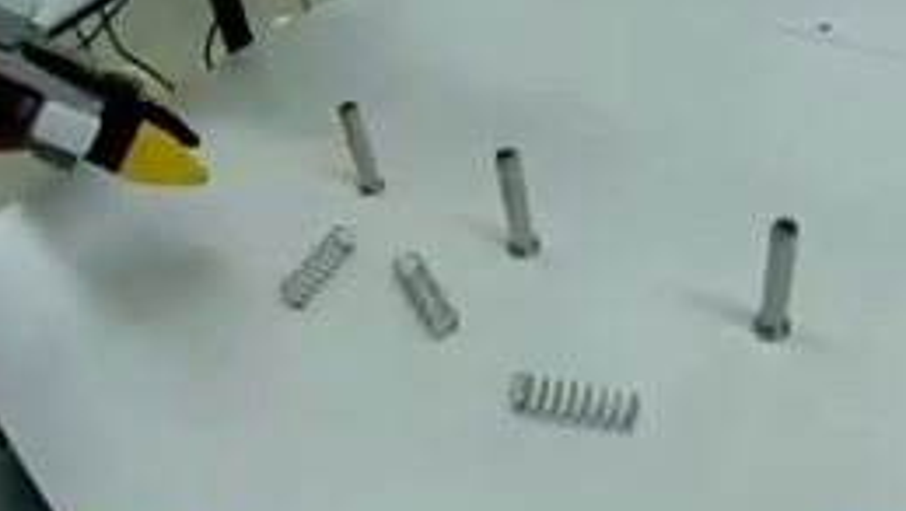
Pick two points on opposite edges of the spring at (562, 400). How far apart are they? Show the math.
Real span: about 5.5 cm
Opposite edges: (508, 391), (639, 413)
Span in pixels = sqrt((639 - 508)^2 + (413 - 391)^2) = 133 px
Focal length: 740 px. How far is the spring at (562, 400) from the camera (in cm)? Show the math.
Distance = focal length * real span / span in pixels = 740 * 5.5 / 133 = 30.6 cm
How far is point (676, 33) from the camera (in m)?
0.560
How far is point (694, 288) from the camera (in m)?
0.338
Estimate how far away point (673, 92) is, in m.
0.484
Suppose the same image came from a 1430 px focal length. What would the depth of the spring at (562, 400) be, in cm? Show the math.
Distance = focal length * real span / span in pixels = 1430 * 5.5 / 133 = 59.1 cm
